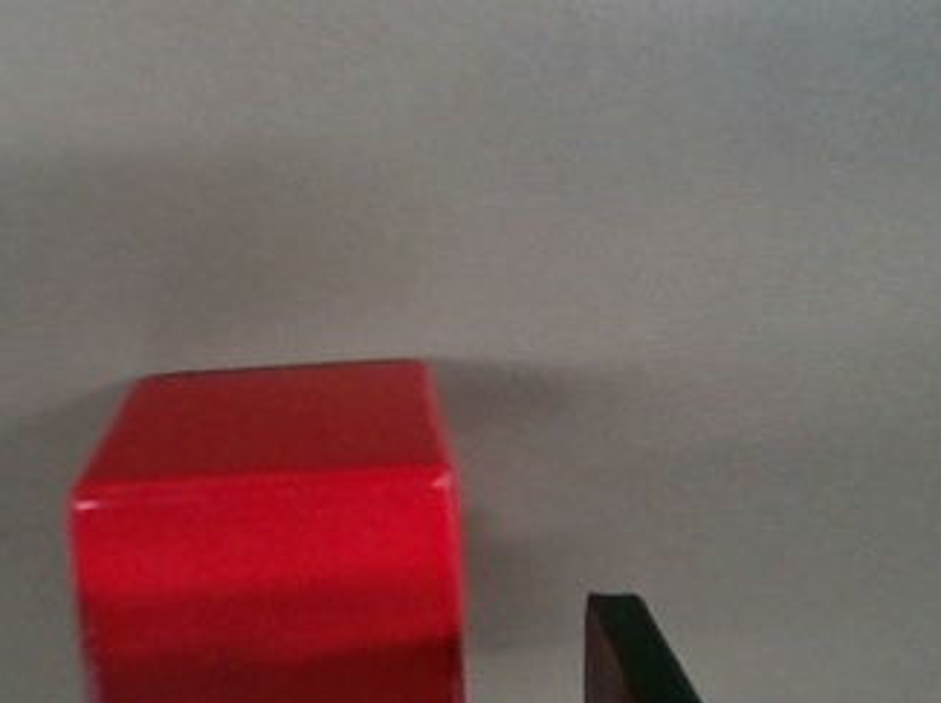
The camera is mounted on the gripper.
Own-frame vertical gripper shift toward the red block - up
